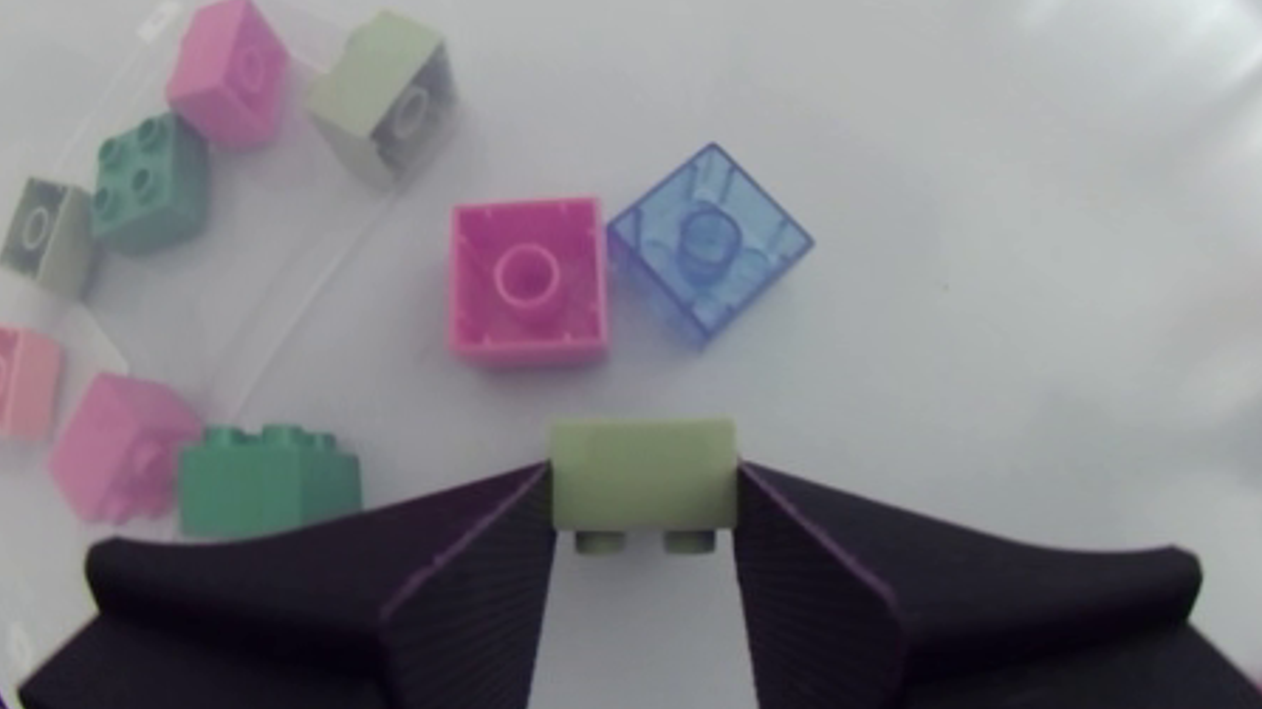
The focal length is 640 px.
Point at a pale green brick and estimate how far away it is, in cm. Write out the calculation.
Location: (645, 459)
Opposite edges: (643, 422), (643, 532)
Span in pixels = 532 - 422 = 110 px
Real span ≈ 1.8 cm
Distance from the camera = focal length · real span / span in pixels = 640 · 1.8 / 110 = 10.5 cm
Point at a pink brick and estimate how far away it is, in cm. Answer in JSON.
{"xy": [526, 281], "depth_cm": 13.1}
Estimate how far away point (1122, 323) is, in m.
0.15
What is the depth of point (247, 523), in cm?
10.2
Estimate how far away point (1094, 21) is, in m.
0.18
